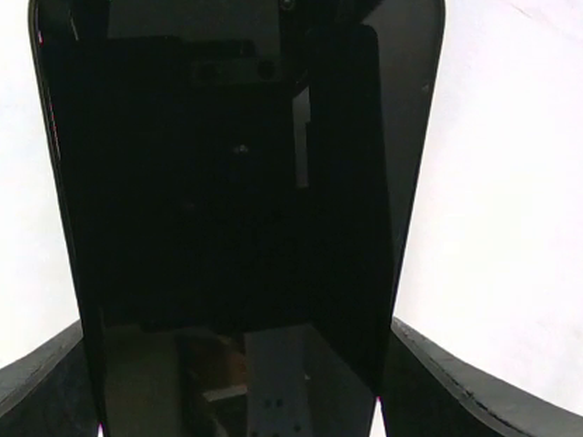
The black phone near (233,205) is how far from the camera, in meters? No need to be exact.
~0.11 meters
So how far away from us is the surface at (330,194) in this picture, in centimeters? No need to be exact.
~12 centimeters
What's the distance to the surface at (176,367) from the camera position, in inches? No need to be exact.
~5 inches
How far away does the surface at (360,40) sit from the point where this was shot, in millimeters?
~103 millimeters
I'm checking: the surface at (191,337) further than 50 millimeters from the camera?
Yes
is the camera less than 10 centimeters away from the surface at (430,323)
No
